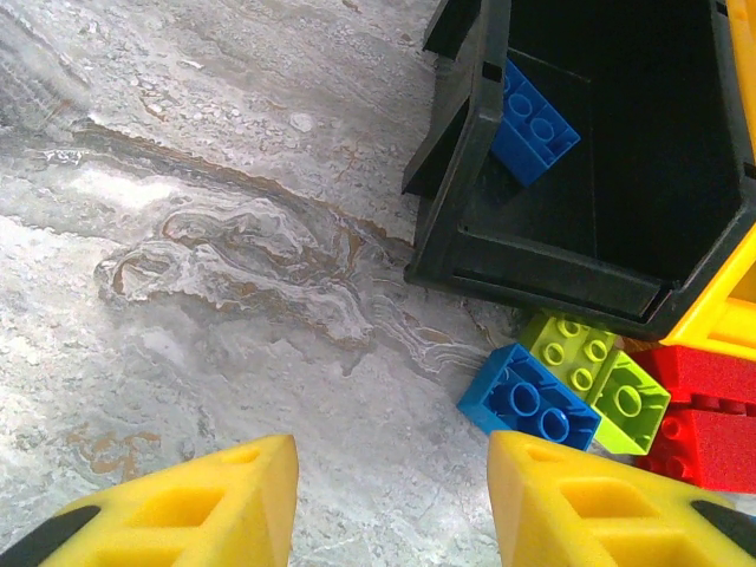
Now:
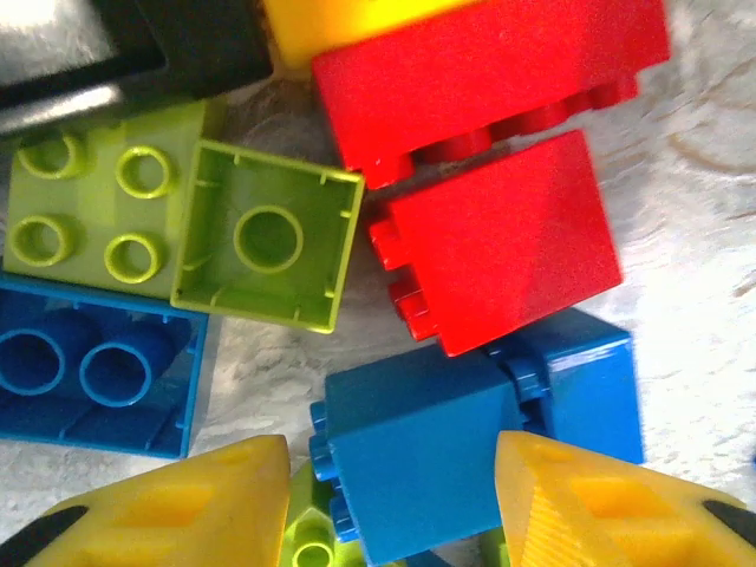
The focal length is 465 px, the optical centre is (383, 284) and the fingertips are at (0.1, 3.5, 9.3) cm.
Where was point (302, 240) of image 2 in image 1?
[640, 409]
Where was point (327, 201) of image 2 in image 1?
[654, 398]
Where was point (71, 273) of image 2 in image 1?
[556, 372]
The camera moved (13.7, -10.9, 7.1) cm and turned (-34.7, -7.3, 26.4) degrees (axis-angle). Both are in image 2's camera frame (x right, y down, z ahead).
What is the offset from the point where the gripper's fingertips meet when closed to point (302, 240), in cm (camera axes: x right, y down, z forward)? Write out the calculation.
Match in image 1: (640, 409)
Lens distortion: small
Without the rotation = (640, 409) rotated by (34.7, 7.3, -26.4) degrees = (721, -51)
Disparity in x = 721 - 302 = 419 px
Pixels from centre = 721 - 383 = 338 px
Depth = (focal length × move right - pixels from centre × move ahead) / disparity = (465 × 13.7 - 338 × 7.1) / 419 = (6370.5 - 2399.8) / 419 = 3970.7 / 419 = 9.5 cm
Right of the camera = (x - centre x) × depth / focal length = (302 - 383) × 9.5 / 465 = -1.7 cm
Down from the camera = (y - centre y) × depth / focal length = (240 - 284) × 9.5 / 465 = -0.9 cm
From the fingertips = (right, down, depth) - fingertips = (-1.7, -0.9, 9.5) - (0.1, 3.5, 9.3) = (-1.8, -4.4, 0.2) cm
Between the fingers? no
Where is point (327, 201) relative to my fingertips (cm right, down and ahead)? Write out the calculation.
Match in image 1: (654, 398)
Lens distortion: small
Without the rotation = (654, 398) rotated by (34.7, 7.3, -26.4) degrees = (739, -75)
Disparity in x = 739 - 327 = 412 px
Pixels from centre = 739 - 383 = 356 px
Depth = (focal length × move right - pixels from centre × move ahead) / disparity = (465 × 13.7 - 356 × 7.1) / 412 = (6370.5 - 2527.6) / 412 = 3842.9 / 412 = 9.3 cm
Right of the camera = (x - centre x) × depth / focal length = (327 - 383) × 9.3 / 465 = -1.1 cm
Down from the camera = (y - centre y) × depth / focal length = (201 - 284) × 9.3 / 465 = -1.7 cm
From the fingertips = (right, down, depth) - fingertips = (-1.1, -1.7, 9.3) - (0.1, 3.5, 9.3) = (-1.2, -5.2, 0.0) cm
Between the fingers? no
